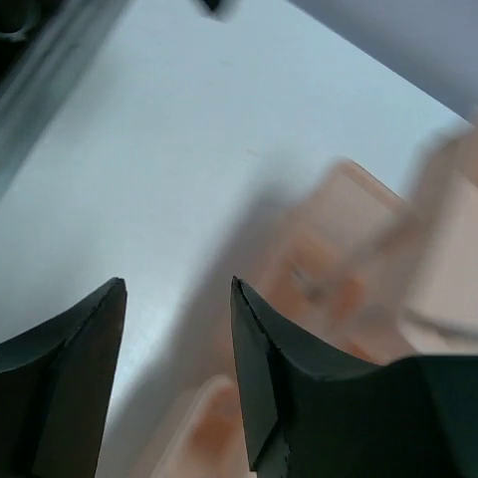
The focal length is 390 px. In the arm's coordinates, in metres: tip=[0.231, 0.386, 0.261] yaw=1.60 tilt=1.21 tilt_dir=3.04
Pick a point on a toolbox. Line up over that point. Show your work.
Toolbox: pixel (462, 250)
Going straight down, the gripper lands at: (105, 332)
Gap right in the image ~ 0.208 m
Gap up in the image ~ 0.046 m
Image right, in the arm's axes = (cos(yaw), sin(yaw)) = (cos(1.60), sin(1.60)) = (-0.029, 1.000)
Image up, in the arm's axes = (-sin(yaw), cos(yaw)) = (-1.000, -0.029)
Move = gap right * image right + gap up * image up = 0.208 * (-0.029, 1.000) + 0.046 * (-1.000, -0.029) = (-0.052, 0.207) m
New position = tip + move = (0.231, 0.386) + (-0.052, 0.207) = (0.179, 0.593) m
Distance to move = sqrt((-0.052)**2 + 0.207**2) = 0.213 m
Lined up before the move (within 0.02 m)? 0.213 >= 0.02, so no
